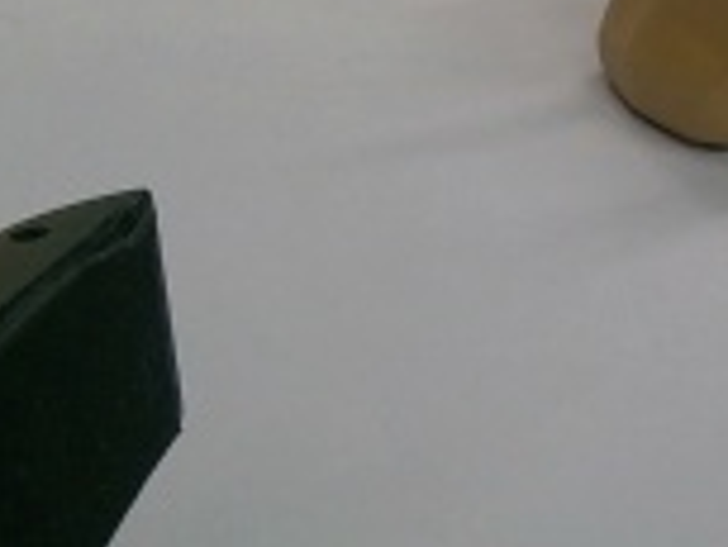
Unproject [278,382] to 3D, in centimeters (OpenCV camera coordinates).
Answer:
(-1.6, 2.2, 21.8)

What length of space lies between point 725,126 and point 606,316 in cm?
8.2

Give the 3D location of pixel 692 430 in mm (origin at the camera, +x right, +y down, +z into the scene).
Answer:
(68, 33, 207)

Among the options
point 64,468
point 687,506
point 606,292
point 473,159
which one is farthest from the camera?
point 473,159

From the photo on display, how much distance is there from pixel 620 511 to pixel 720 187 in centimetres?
11.7

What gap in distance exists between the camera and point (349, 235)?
254 mm

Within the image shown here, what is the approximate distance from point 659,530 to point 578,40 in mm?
195

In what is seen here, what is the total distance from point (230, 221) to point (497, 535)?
0.348ft

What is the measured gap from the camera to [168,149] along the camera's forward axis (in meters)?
0.28

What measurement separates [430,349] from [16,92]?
0.14m

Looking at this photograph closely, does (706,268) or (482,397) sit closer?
(482,397)

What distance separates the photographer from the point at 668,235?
0.26 metres

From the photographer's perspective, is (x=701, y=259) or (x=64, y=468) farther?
(x=701, y=259)

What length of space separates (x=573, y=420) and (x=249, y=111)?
0.446 feet

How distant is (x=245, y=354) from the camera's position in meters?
0.22

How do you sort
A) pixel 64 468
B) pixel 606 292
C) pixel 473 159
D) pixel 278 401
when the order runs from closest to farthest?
pixel 64 468 → pixel 278 401 → pixel 606 292 → pixel 473 159

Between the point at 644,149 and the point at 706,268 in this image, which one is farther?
the point at 644,149

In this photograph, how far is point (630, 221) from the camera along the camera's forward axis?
26.1 centimetres

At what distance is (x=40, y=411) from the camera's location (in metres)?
0.08

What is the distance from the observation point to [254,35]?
1.081 feet

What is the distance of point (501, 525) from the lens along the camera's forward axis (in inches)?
7.49

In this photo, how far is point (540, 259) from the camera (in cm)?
24.9

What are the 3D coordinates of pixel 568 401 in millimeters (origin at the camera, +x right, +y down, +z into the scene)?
(43, 27, 213)
